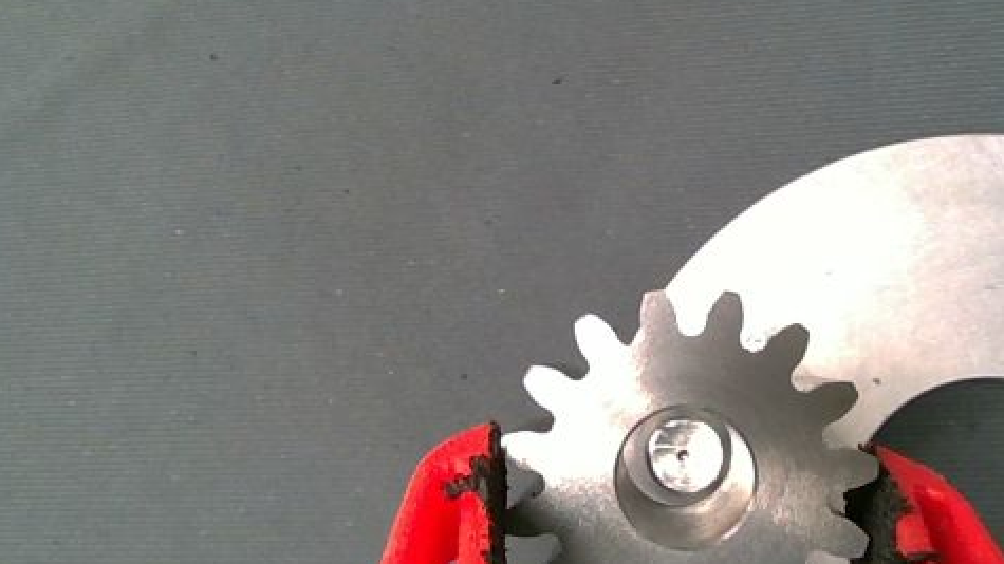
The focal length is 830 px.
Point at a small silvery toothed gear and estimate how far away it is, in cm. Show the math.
Location: (692, 497)
Edge pixels: (537, 493), (876, 465)
Size in the image = √((876 - 537)² + (493 - 465)²) = 340 px
Actual size ≈ 3.6 cm
Distance = focal length × actual size / size in the image = 830 × 3.6 / 340 = 8.8 cm
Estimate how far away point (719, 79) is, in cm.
15.6
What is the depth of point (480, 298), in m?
0.155
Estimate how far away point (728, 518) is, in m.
0.088
